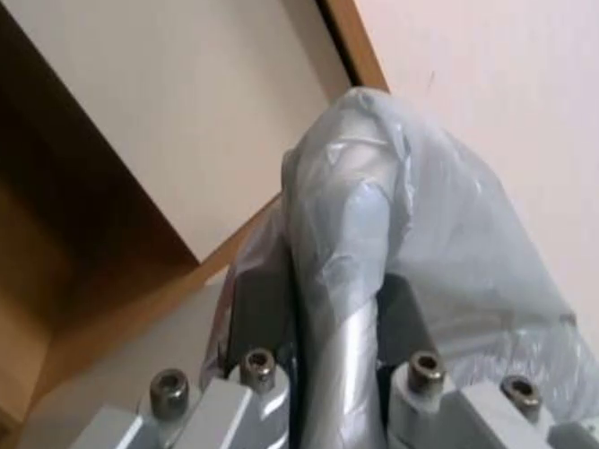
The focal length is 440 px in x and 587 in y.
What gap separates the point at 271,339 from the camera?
0.108 m

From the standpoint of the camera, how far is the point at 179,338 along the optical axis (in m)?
0.312

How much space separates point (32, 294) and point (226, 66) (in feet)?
1.137

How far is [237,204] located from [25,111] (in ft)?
1.426

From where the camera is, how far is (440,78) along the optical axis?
0.638m

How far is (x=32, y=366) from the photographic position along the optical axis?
42.1 cm

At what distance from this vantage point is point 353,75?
0.854 feet

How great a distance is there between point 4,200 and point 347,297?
20.21 inches

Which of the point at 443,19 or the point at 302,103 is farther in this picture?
the point at 443,19

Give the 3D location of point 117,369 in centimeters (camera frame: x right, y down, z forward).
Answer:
(-14.6, 8.7, 34.0)

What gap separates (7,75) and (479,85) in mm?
634

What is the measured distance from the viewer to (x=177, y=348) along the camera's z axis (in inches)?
12.17

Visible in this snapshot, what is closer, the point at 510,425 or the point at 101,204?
the point at 510,425

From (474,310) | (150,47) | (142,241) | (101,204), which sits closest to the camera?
(474,310)

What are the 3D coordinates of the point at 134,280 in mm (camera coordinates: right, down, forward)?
(-157, 40, 407)

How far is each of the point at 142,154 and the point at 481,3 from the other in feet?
1.695

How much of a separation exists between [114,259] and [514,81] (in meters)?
0.546

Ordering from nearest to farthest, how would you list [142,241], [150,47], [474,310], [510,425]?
[510,425] → [474,310] → [150,47] → [142,241]

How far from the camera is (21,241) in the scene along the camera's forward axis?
482mm

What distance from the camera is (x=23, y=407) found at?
393mm

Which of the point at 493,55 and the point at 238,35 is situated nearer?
the point at 238,35

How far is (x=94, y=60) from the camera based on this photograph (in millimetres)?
244

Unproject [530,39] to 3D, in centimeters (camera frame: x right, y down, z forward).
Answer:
(31.4, -18.8, 62.1)
